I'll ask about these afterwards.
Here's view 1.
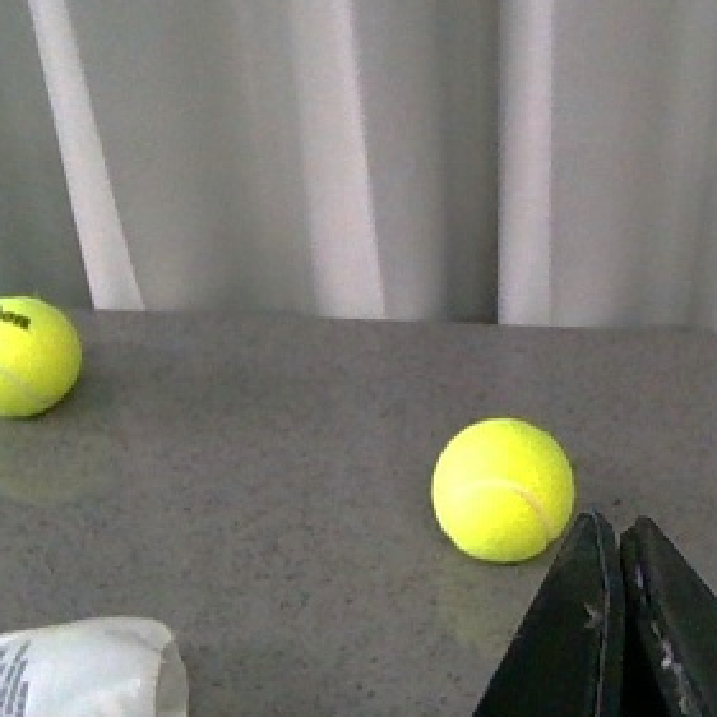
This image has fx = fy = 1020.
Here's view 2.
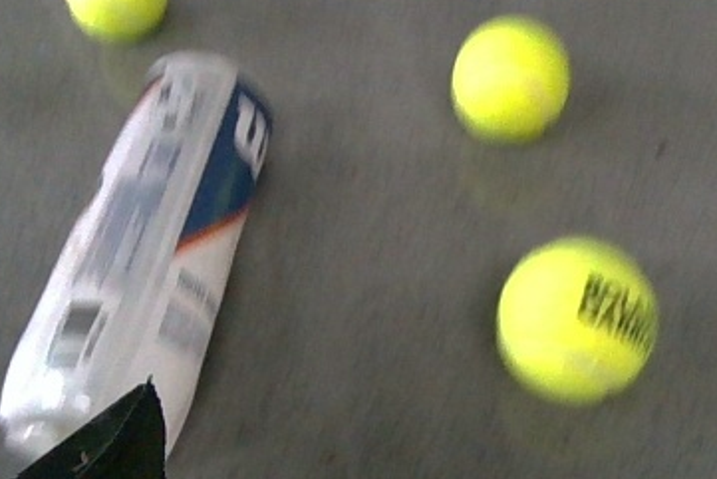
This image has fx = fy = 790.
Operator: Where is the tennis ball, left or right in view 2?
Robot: Right.
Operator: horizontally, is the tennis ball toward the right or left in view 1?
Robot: Right.
